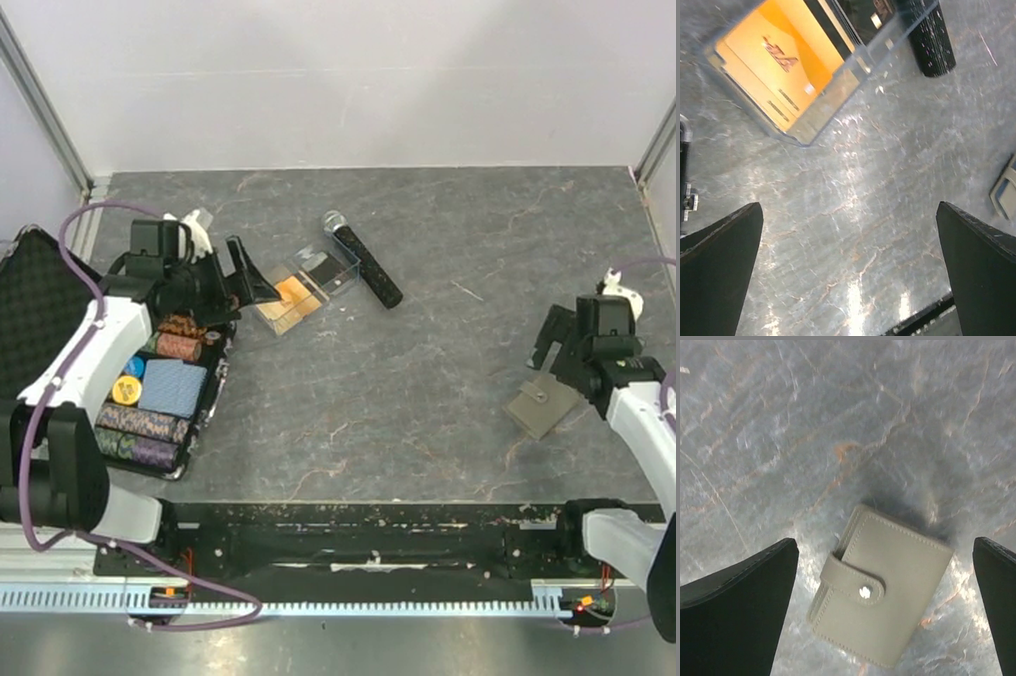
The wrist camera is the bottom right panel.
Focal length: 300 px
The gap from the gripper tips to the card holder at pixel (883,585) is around 8.0cm.
